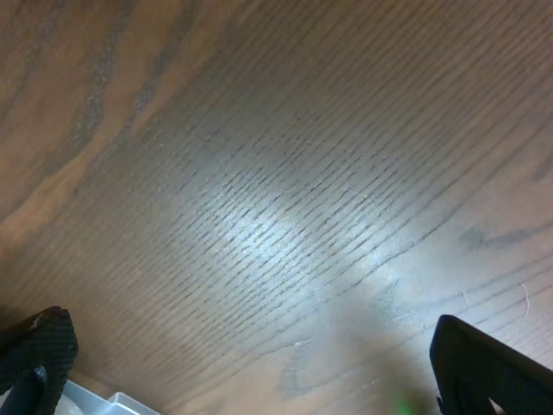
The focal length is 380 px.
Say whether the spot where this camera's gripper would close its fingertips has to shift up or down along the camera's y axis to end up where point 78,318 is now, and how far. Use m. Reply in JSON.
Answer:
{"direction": "down", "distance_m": 0.038}

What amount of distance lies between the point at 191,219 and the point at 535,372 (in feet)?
0.562

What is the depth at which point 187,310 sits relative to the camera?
0.240m

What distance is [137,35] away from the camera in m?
0.164

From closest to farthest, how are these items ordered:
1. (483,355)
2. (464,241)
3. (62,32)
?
(483,355)
(62,32)
(464,241)

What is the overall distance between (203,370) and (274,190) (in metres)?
0.150

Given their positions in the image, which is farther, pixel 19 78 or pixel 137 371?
pixel 137 371

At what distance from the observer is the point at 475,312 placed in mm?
273

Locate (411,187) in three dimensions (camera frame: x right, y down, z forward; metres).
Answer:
(0.077, -0.011, 0.219)

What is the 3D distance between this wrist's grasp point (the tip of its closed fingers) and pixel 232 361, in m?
0.190

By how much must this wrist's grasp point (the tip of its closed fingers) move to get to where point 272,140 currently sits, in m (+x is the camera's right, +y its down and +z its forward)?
(0.005, -0.069, 0.100)

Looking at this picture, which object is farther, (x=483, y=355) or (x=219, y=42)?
(x=219, y=42)

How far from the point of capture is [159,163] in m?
0.192

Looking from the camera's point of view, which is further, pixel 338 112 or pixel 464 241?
pixel 464 241

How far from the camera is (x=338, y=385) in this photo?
0.292m

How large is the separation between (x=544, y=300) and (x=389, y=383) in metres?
0.125

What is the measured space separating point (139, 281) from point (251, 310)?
74 mm

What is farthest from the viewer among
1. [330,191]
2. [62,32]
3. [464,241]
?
[464,241]

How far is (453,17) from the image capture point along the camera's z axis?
0.179m

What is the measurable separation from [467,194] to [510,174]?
0.026m

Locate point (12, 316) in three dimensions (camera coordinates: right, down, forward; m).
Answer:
(-0.170, 0.070, 0.227)

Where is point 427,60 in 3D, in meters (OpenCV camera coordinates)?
(0.073, -0.071, 0.187)

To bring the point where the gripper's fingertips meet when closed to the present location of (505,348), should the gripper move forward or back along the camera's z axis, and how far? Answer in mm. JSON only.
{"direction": "back", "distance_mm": 17}

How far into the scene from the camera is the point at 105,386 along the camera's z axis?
0.868 feet

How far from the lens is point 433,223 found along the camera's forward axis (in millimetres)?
232

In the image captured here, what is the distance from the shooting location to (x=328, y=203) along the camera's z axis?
217 millimetres

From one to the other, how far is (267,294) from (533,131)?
0.177 metres
